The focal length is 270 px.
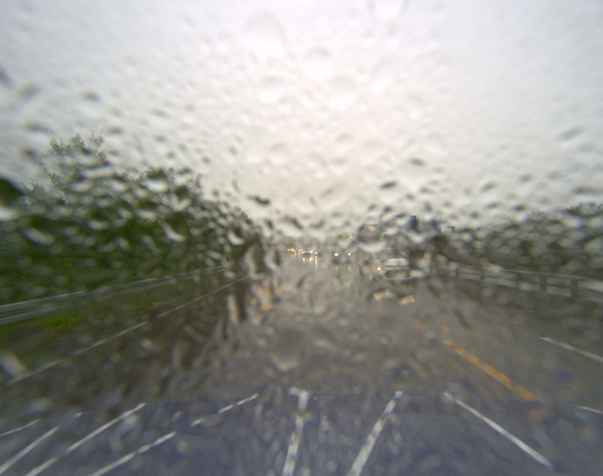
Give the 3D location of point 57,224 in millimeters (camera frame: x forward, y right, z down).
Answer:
(10296, -8947, -480)

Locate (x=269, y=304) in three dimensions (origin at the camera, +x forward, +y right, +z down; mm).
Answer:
(8464, -980, 2103)

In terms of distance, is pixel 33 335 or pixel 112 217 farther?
pixel 112 217

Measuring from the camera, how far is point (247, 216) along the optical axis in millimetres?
40015

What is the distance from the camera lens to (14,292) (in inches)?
299

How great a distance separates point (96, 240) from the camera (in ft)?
37.4

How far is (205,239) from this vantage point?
910 inches

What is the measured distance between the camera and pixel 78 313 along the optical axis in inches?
226

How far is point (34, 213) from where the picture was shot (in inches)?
392

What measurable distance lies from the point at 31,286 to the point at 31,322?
16.2 ft

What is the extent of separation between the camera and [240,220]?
32038 mm

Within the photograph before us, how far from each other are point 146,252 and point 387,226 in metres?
60.5

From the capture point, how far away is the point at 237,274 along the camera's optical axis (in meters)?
19.6

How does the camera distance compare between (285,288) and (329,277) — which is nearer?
(285,288)

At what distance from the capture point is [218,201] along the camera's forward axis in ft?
92.6

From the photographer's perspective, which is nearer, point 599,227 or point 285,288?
point 285,288

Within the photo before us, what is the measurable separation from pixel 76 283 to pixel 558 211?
62.0m

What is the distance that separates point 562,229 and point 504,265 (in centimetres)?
3504

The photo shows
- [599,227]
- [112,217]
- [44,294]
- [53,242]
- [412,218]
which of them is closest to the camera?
[44,294]

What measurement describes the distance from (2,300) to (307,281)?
11.0m

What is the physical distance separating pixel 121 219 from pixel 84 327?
25.9 feet

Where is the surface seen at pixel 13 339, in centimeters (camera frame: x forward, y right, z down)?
(516, -542, 192)

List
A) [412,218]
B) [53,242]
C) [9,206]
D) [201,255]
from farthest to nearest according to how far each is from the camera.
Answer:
[412,218] → [201,255] → [53,242] → [9,206]
